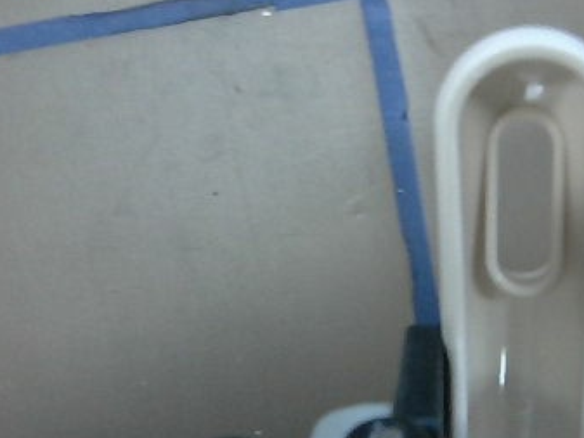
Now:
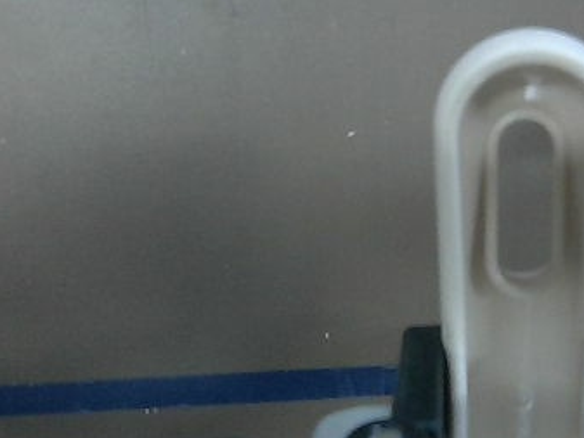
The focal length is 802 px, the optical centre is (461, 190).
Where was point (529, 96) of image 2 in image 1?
moved
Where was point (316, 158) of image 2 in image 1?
out of view
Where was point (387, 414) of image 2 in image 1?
on the gripper
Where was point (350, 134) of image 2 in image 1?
out of view
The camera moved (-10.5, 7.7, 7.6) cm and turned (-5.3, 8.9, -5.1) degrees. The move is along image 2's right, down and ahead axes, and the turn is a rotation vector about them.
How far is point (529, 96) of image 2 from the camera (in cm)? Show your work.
Same point in image 1: it moved, so can't triangulate
Estimated depth ≈ 14.2 cm
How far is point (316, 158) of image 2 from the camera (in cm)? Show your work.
Same point in image 1: out of view, so can't triangulate
Estimated depth ≈ 22.7 cm
